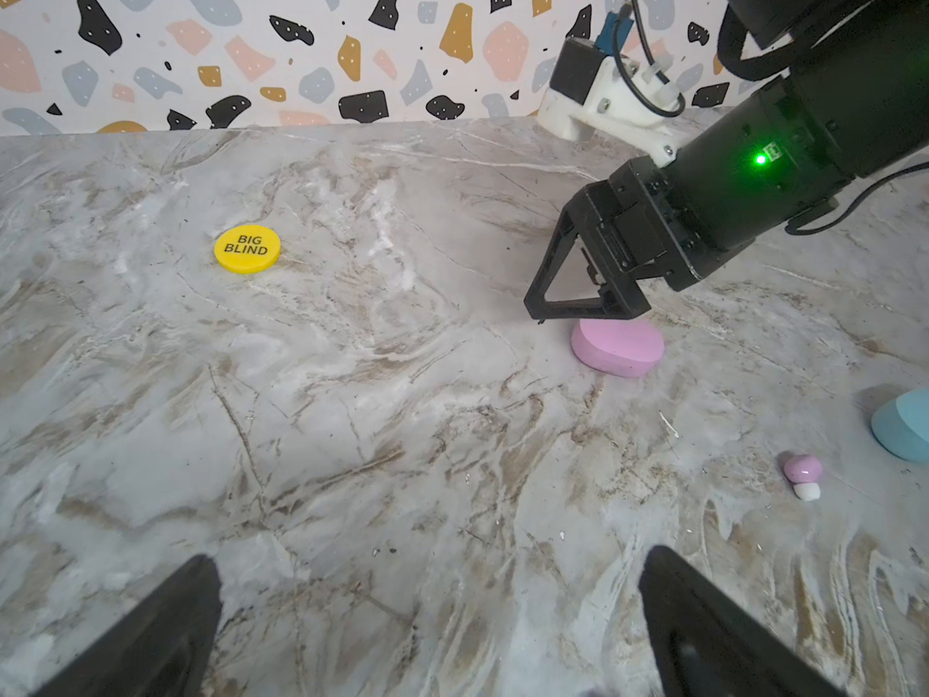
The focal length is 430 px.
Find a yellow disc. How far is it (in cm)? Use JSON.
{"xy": [246, 246], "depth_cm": 34.2}
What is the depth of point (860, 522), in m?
0.260
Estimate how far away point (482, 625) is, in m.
0.210
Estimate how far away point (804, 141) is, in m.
0.179
